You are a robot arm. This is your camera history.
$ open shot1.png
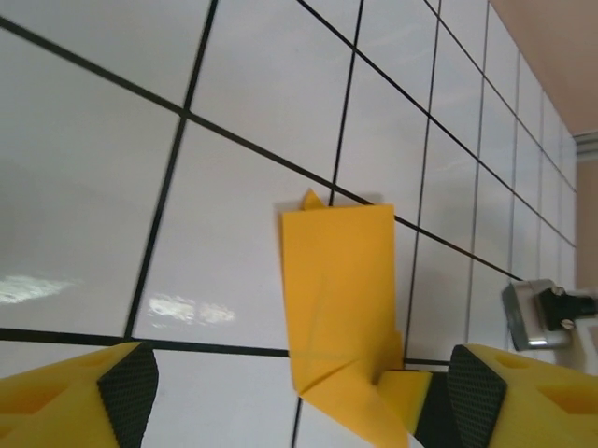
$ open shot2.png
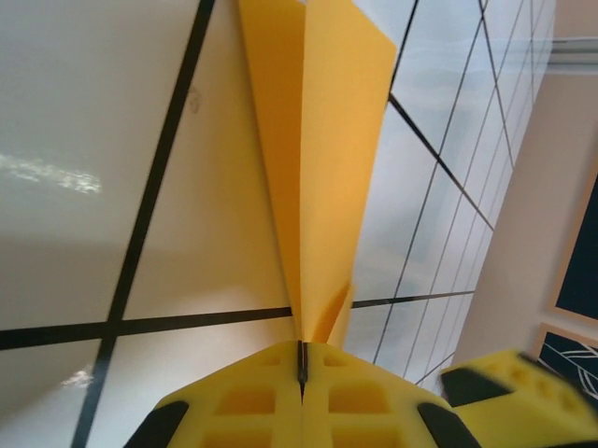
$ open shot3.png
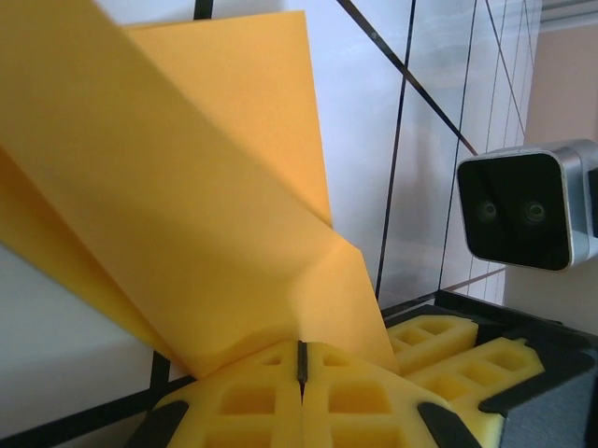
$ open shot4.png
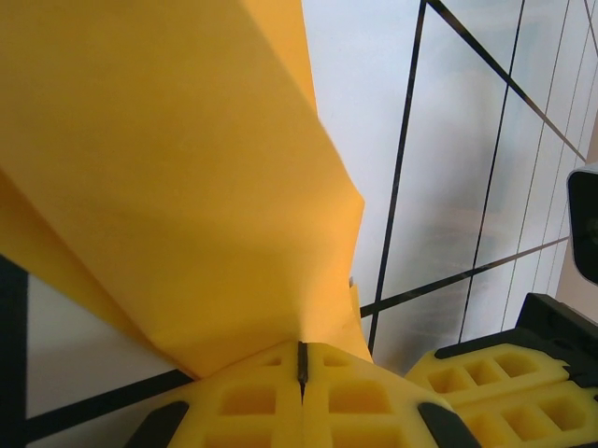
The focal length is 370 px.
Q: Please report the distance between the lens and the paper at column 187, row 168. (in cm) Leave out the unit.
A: 6.0
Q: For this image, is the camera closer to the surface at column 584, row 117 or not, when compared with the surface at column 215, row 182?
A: No.
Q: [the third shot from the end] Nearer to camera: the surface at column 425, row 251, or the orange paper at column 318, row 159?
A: orange paper at column 318, row 159
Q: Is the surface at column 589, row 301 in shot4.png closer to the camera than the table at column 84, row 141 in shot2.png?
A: No.
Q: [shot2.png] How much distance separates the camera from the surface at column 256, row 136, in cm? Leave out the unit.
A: 10.5
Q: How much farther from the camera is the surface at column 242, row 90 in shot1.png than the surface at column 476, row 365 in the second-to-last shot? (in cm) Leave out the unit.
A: 8.3
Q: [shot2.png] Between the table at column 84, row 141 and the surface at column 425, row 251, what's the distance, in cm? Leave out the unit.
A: 25.7
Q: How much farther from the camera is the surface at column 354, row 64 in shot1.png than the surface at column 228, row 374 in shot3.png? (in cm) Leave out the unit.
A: 17.5
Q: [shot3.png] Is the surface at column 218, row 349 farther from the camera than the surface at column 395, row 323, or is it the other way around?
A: surface at column 395, row 323
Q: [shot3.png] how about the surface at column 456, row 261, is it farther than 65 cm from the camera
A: No.
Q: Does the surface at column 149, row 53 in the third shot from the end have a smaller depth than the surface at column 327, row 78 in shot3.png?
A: Yes.
